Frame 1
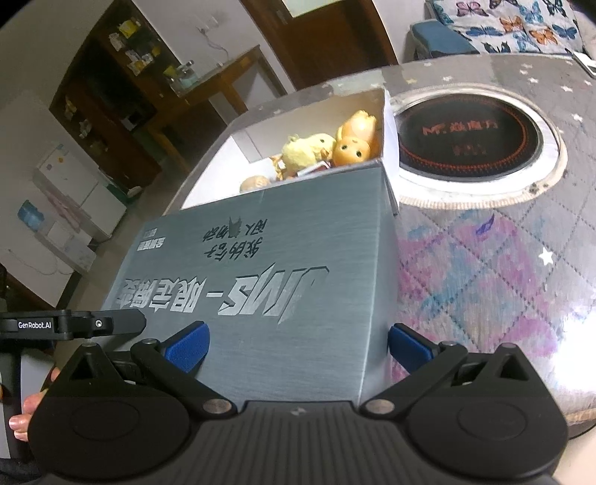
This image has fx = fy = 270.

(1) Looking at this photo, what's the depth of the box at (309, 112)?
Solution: Approx. 37 centimetres
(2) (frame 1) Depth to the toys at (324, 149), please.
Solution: Approx. 33 centimetres
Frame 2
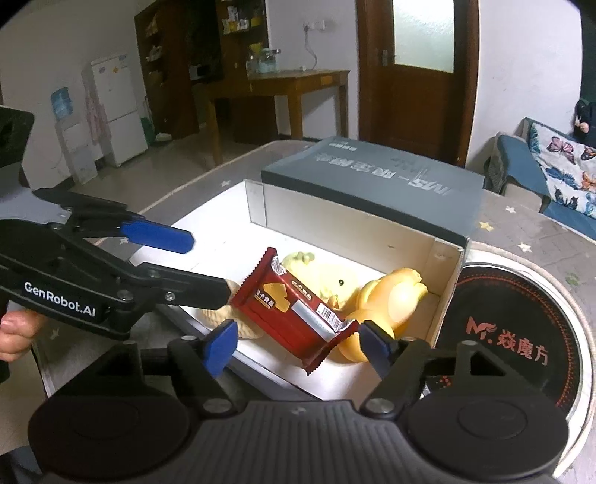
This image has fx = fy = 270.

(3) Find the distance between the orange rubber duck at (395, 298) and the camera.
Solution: Approx. 21 centimetres
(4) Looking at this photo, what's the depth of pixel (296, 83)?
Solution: Approx. 126 centimetres
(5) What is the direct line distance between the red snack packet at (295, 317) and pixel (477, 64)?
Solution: Approx. 199 centimetres
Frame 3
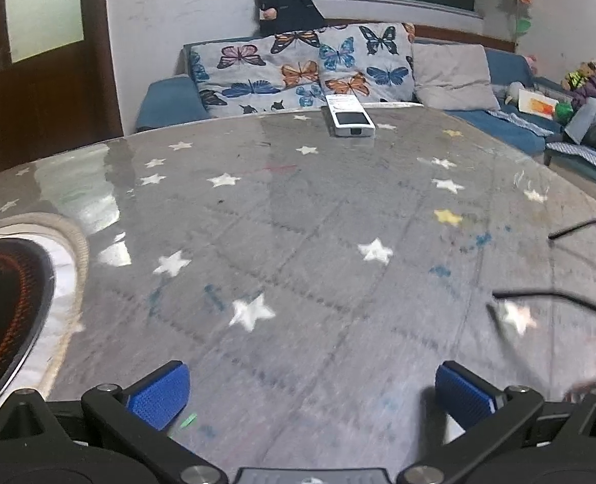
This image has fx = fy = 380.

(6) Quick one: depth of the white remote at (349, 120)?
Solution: Approx. 43 centimetres
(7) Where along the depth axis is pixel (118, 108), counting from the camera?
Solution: Approx. 174 centimetres
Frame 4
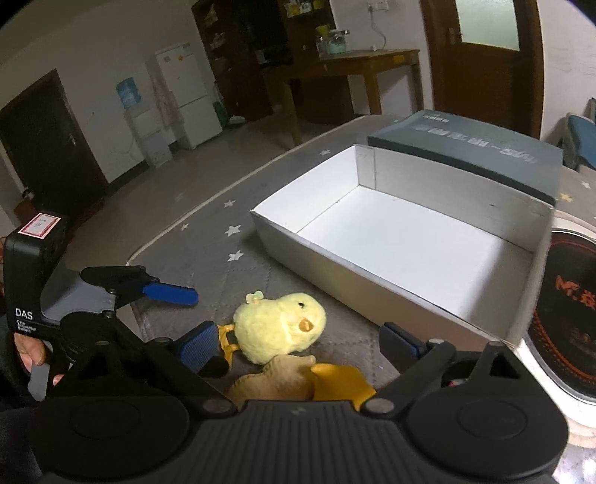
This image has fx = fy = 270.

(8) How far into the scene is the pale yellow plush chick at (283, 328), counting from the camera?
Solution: Approx. 19 centimetres
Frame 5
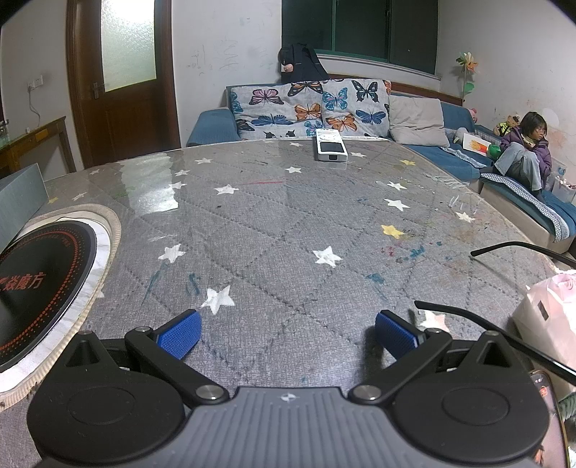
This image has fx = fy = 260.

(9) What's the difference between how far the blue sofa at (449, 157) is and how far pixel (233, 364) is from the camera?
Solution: Approx. 142 centimetres
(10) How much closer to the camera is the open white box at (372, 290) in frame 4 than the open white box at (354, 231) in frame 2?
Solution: 10 centimetres
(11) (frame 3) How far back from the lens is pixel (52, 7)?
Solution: Approx. 151 centimetres
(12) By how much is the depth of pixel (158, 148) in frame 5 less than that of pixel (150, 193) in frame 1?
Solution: 117 centimetres
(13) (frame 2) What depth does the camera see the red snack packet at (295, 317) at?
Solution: Approx. 19 centimetres
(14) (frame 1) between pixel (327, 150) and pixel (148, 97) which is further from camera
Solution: Pixel (148, 97)
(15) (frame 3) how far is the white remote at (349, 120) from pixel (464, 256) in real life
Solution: Approx. 26 centimetres
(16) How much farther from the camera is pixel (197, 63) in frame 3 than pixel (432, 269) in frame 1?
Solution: 137 centimetres
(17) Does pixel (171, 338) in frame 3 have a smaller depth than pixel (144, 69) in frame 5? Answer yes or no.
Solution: Yes
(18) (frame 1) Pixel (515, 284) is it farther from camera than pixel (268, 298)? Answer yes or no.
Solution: Yes
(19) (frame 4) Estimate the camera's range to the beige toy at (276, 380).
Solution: Approx. 17 centimetres
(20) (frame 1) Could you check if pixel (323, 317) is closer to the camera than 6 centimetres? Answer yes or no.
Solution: No
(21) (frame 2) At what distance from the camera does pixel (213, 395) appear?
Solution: Approx. 6 centimetres
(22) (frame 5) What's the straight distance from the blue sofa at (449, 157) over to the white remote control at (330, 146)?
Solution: Approx. 164 centimetres
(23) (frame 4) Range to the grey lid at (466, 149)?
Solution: Approx. 28 centimetres
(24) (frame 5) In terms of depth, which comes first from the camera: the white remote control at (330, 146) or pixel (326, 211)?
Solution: Pixel (326, 211)
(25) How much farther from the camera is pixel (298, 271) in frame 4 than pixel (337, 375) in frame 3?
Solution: 12 centimetres
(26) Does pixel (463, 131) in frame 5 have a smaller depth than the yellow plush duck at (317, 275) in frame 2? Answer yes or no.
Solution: No
